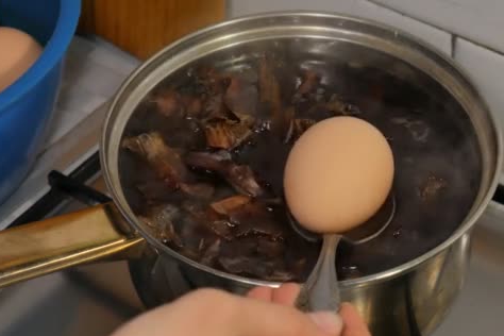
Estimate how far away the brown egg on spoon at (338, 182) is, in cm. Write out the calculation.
Edges: (338, 116), (338, 233)
Physical size across the line of sight ~ 4.9 cm
Size in the image = 233 - 116 = 117 px
Focal length ~ 1510 px
Distance from the camera = focal length * physical size / size in the image = 1510 * 4.9 / 117 = 63.2 cm
